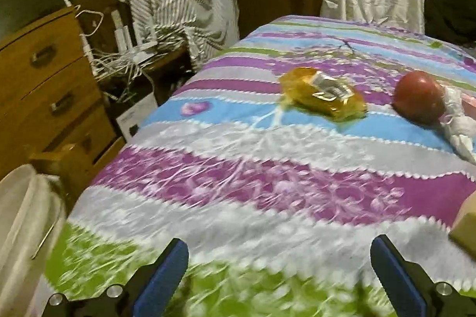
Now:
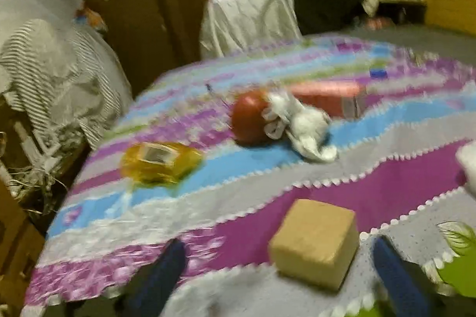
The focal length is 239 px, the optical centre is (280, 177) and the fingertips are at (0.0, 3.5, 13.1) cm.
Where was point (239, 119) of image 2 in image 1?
[411, 92]
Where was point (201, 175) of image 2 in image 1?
[367, 125]
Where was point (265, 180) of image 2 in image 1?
[430, 155]
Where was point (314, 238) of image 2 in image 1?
out of view
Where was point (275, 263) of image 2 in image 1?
[450, 227]
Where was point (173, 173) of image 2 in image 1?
[342, 111]
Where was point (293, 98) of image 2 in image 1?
[460, 98]
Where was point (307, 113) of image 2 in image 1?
[466, 116]
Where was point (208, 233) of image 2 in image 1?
[386, 180]
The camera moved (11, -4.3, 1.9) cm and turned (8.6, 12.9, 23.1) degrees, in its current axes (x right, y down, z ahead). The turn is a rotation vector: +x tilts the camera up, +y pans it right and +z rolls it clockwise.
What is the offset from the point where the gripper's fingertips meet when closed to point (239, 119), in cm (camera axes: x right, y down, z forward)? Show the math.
Same point in image 1: (411, 92)
Lens distortion: too large to triangulate
Depth by eye ≈ 29.1 cm
Right of the camera ≈ -5.1 cm
Down from the camera ≈ -7.3 cm
Offset = (right, down, depth) − fingertips = (-5.1, -7.3, 29.1) − (0.0, 3.5, 13.1) = (-5.1, -10.8, 16.0) cm
Between the fingers? no
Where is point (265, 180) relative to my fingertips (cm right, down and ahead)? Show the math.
Same point in image 1: (430, 155)
Lens distortion: too large to triangulate
Depth by eye ≈ 24.1 cm
Right of the camera = (x − centre x) × depth ÷ focal length = (265 − 280) × 24.1 ÷ 239 = -1.5 cm
Down from the camera = (y − centre y) × depth ÷ focal length = (180 − 177) × 24.1 ÷ 239 = 0.3 cm
Offset = (right, down, depth) − fingertips = (-1.5, 0.3, 24.1) − (0.0, 3.5, 13.1) = (-1.5, -3.2, 11.0) cm
Between the fingers? no
